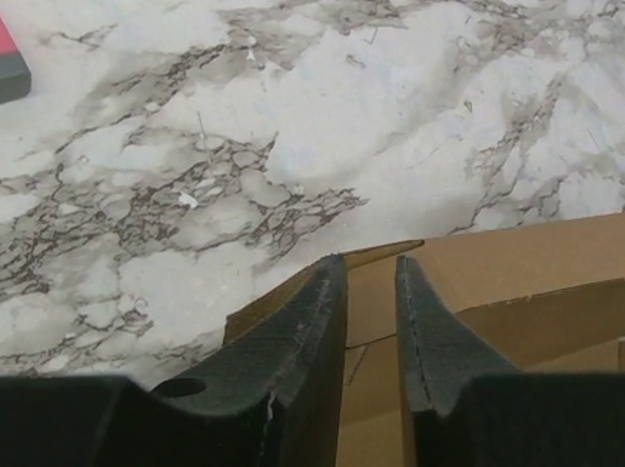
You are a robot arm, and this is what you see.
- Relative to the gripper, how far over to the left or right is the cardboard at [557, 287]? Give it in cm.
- Estimate: 5.4 centimetres to the right.
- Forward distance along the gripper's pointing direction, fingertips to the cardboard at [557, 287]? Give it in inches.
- Around 0.6 inches to go.
